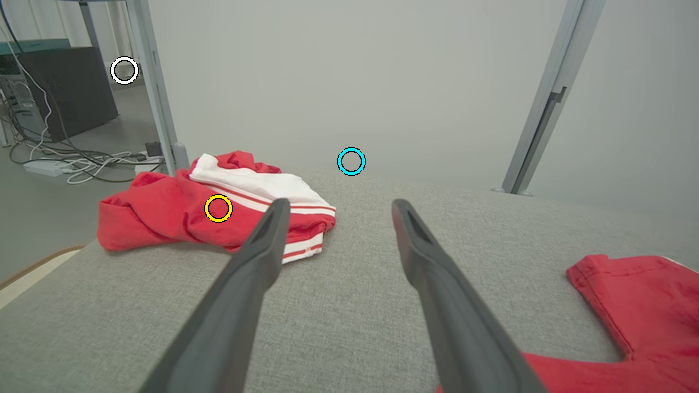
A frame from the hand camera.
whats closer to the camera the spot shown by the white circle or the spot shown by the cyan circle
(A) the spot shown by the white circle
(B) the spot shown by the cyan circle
B
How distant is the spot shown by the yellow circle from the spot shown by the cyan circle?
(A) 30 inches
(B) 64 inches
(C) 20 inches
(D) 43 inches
C
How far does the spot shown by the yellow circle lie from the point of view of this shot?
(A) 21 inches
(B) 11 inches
B
